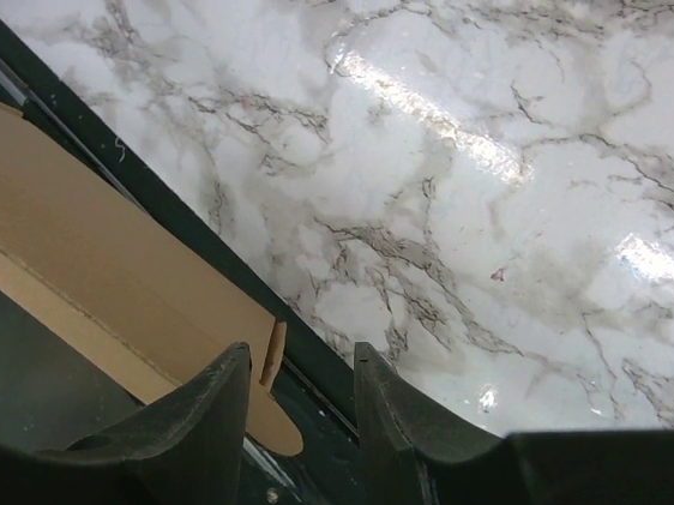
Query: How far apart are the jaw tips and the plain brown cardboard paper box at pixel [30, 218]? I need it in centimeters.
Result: Something like 11.0 cm.
